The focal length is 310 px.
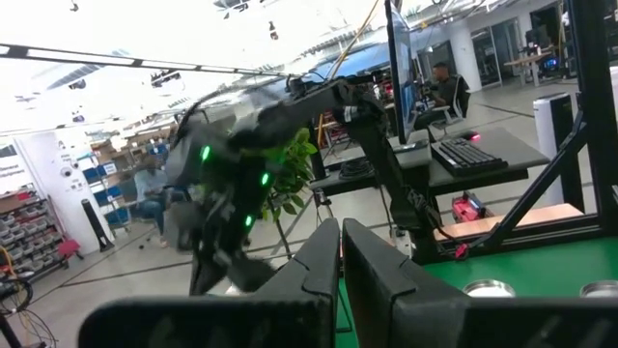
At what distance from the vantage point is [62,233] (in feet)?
15.314

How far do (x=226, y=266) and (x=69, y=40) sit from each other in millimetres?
3964

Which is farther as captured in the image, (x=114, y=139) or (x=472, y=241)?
(x=114, y=139)

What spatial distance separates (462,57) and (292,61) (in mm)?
2442

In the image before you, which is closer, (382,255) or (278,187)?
(382,255)

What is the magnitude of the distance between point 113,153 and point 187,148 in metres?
5.496

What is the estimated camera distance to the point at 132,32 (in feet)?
11.662

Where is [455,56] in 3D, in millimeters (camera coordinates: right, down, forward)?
(2033, -1703, 4404)

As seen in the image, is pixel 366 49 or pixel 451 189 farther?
pixel 366 49

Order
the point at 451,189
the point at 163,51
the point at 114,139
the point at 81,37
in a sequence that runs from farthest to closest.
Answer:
the point at 114,139 → the point at 163,51 → the point at 81,37 → the point at 451,189

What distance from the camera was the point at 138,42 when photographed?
144.77 inches

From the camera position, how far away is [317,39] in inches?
181.39

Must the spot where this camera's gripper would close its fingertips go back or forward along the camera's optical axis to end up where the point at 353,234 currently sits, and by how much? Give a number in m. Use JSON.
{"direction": "back", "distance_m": 0.019}

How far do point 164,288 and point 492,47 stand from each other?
5.109m

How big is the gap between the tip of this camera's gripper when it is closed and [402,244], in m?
0.734

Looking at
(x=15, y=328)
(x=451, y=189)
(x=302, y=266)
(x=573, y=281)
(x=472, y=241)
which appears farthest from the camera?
(x=15, y=328)

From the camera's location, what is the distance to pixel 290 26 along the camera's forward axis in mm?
4577

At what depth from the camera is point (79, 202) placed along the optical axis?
4.784 m

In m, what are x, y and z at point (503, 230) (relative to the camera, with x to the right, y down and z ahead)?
(0.407, 0.114, 0.659)

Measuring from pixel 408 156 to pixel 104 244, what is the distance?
17.665 feet

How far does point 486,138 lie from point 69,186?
5.593m

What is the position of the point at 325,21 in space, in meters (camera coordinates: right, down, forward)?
(0.204, -2.244, 4.514)

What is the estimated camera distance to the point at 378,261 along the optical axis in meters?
0.072

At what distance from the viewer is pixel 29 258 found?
4352 millimetres

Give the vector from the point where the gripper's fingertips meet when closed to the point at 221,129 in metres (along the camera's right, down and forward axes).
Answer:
(-0.115, -0.075, 0.254)

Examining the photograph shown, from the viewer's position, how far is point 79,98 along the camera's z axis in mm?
4628

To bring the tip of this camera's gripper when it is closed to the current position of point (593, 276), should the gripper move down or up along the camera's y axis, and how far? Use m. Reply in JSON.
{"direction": "down", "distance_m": 0.152}
